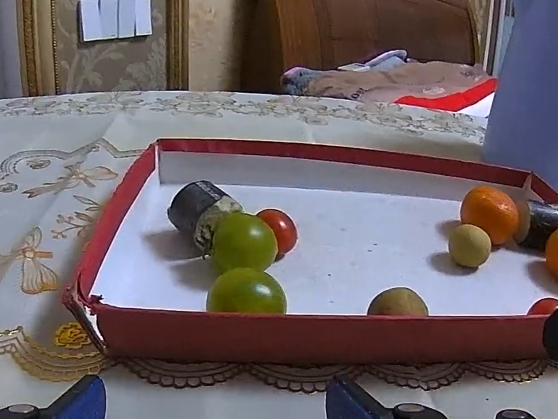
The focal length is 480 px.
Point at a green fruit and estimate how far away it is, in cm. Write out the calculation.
Position in the image: (240, 289)
Opposite edges: (210, 289), (283, 291)
Apparent size = √((283 - 210)² + (291 - 289)²) = 73 px
Physical size ≈ 3.1 cm
Depth = focal length × physical size / apparent size = 480 × 3.1 / 73 = 20.4 cm
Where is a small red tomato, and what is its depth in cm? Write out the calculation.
Position in the image: (279, 220)
Opposite edges: (270, 209), (291, 248)
Apparent size = √((291 - 270)² + (248 - 209)²) = 44 px
Physical size ≈ 2.4 cm
Depth = focal length × physical size / apparent size = 480 × 2.4 / 44 = 26.2 cm
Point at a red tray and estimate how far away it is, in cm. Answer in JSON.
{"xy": [374, 217], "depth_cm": 31.2}
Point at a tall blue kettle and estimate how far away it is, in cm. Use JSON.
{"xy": [555, 123], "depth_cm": 36.1}
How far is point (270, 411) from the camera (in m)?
0.177
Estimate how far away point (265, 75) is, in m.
1.176
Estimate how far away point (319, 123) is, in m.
0.511
